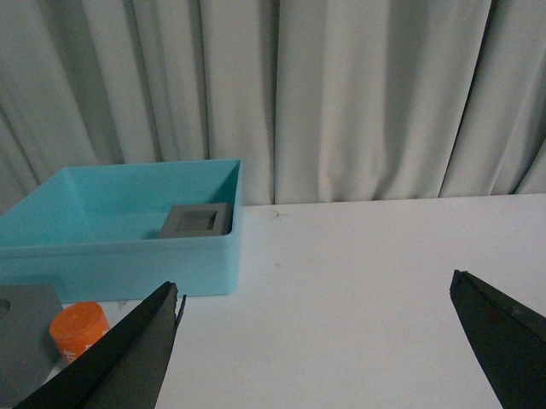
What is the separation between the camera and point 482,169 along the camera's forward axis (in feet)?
2.050

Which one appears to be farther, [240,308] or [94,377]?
[240,308]

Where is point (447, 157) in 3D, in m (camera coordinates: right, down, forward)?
(0.314, -0.093, 0.610)

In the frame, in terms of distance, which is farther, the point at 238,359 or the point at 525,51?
the point at 525,51

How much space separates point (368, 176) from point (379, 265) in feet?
0.662

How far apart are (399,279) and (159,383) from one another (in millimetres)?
442

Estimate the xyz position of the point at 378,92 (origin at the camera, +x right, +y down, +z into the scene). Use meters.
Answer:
(0.172, -0.190, 0.554)

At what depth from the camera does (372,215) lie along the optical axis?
615 millimetres

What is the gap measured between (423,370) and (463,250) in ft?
0.787

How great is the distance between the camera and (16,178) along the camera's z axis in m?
0.610

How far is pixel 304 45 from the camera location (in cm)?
48.7

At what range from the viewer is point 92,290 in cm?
43.5

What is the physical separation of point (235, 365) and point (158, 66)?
42.5 cm

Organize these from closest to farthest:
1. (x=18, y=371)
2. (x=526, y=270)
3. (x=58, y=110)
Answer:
(x=18, y=371) → (x=526, y=270) → (x=58, y=110)

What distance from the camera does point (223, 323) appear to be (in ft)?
1.365

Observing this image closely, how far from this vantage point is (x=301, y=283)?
473mm

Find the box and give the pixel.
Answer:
(119, 256)

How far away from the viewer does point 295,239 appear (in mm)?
558
